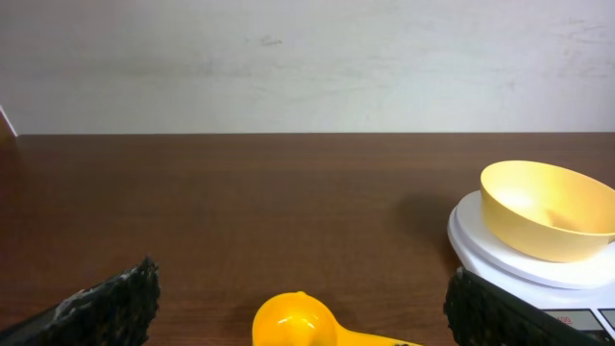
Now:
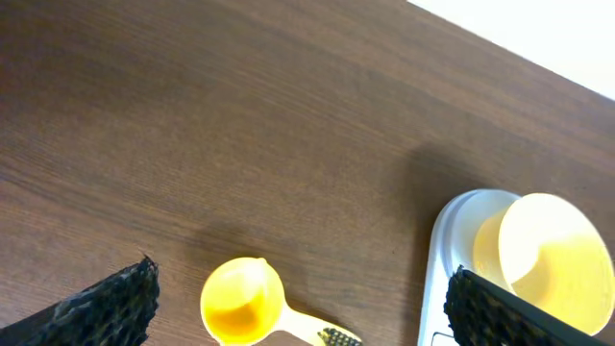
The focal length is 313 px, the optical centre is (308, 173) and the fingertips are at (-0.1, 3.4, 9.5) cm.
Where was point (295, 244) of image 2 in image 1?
[330, 292]
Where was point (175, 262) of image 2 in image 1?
[220, 340]
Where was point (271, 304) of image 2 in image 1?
[324, 332]
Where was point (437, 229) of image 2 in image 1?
[451, 236]
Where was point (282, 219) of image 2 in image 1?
[310, 277]
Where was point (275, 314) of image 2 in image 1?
[332, 339]
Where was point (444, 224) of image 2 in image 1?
[453, 229]
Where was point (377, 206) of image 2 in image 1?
[390, 243]
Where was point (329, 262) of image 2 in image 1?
[370, 297]
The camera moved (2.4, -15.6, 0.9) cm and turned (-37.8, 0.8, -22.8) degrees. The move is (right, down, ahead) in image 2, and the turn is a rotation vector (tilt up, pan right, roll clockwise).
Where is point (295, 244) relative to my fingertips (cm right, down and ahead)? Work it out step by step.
In image 1: (330, 292)
Lens distortion: small
With the camera's turn undone = (330, 292) rotated by (37.8, -0.8, 22.8) degrees = (320, 81)
Shift in y = 81 - 244 = -163 px
Pixels from centre = 81 - 173 = -92 px
Depth = (focal length × move down - pixels from centre × move ahead) / shift = (313 × (-15.6) - (-92) × 0.9) / (-163) = (-4882.8 - (-82.8)) / (-163) = -4800 / (-163) = 29.4 cm
Right of the camera = (x - centre x) × depth / focal length = (295 - 308) × 29.4 / 313 = -1.2 cm
Down from the camera = (y - centre y) × depth / focal length = (244 - 173) × 29.4 / 313 = 6.7 cm
Offset = (right, down, depth) - fingertips = (-1.2, 6.7, 29.4) - (-0.1, 3.4, 9.5) = (-1.1, 3.3, 19.9) cm
If I closed now, would that point be between the fingertips? no
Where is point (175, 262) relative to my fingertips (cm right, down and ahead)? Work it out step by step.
In image 1: (220, 340)
Lens distortion: small
With the camera's turn undone = (220, 340) rotated by (37.8, -0.8, 22.8) degrees = (208, 81)
Shift in y = 81 - 262 = -181 px
Pixels from centre = 81 - 173 = -92 px
Depth = (focal length × move down - pixels from centre × move ahead) / shift = (313 × (-15.6) - (-92) × 0.9) / (-181) = (-4882.8 - (-82.8)) / (-181) = -4800 / (-181) = 26.5 cm
Right of the camera = (x - centre x) × depth / focal length = (175 - 308) × 26.5 / 313 = -11.3 cm
Down from the camera = (y - centre y) × depth / focal length = (262 - 173) × 26.5 / 313 = 7.5 cm
Offset = (right, down, depth) - fingertips = (-11.3, 7.5, 26.5) - (-0.1, 3.4, 9.5) = (-11.2, 4.1, 17.0) cm
If I closed now, would that point be between the fingertips? no
